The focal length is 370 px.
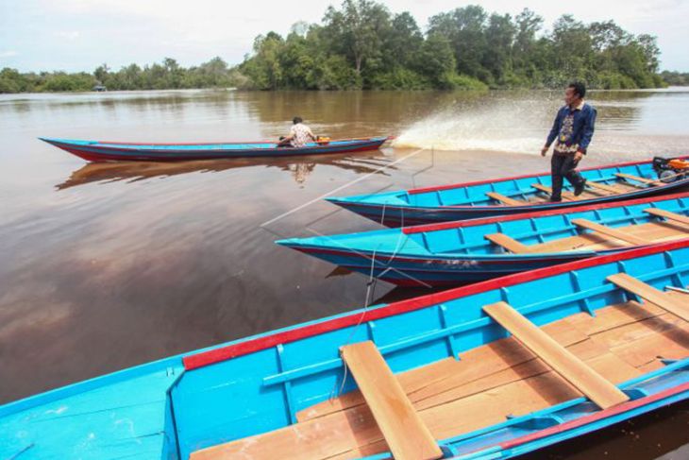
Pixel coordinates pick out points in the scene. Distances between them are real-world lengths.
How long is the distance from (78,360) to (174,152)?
10809 millimetres

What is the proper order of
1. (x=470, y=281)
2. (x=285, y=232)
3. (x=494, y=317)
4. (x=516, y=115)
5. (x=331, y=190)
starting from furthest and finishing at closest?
(x=516, y=115)
(x=331, y=190)
(x=285, y=232)
(x=470, y=281)
(x=494, y=317)

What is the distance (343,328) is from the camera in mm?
3467

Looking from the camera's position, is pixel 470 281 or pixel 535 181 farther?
pixel 535 181

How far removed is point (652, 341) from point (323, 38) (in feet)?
240

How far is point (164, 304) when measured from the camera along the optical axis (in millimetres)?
5852

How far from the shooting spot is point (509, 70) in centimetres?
6925

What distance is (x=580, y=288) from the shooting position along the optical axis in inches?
175

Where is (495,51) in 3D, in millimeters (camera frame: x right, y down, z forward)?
(27418, -32286, 67125)

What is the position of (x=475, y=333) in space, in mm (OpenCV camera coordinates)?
(1375, 1092, 3902)

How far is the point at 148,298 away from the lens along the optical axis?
19.7 feet

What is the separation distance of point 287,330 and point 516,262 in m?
3.69

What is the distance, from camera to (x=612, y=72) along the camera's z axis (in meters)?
65.1

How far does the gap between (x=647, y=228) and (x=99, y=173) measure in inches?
630

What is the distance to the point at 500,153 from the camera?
16.2 m

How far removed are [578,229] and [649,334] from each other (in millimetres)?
3027

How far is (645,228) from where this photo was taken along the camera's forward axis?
6824mm

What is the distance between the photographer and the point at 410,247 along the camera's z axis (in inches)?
213

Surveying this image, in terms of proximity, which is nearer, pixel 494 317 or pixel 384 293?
pixel 494 317

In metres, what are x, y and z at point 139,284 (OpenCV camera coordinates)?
(-3.51, 0.94, 6.35)

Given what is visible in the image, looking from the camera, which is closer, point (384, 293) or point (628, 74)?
point (384, 293)

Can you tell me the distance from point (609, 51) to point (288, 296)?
288 ft

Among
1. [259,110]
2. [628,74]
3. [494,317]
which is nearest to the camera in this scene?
[494,317]
